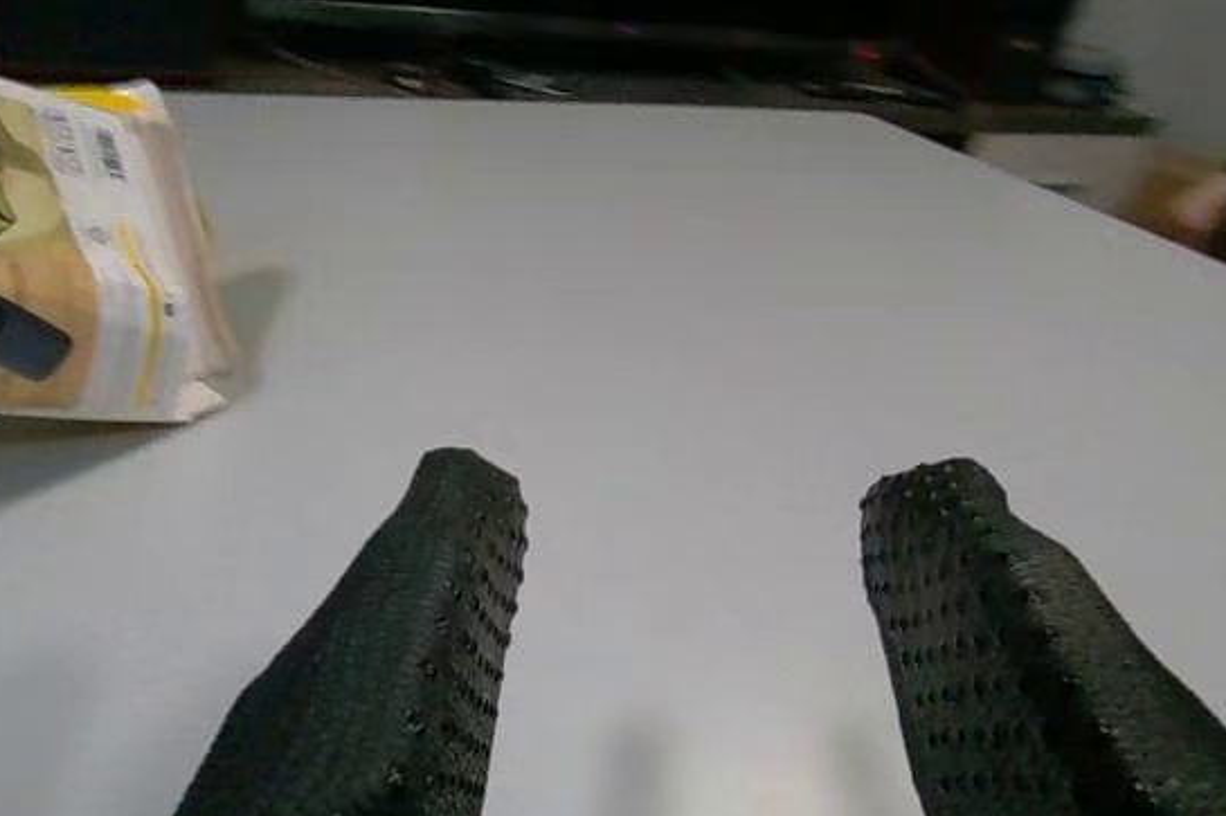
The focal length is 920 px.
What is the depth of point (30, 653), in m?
0.20
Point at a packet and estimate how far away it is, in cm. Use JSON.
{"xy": [46, 241], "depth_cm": 23.8}
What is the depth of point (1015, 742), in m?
0.07
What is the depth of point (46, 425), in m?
0.27
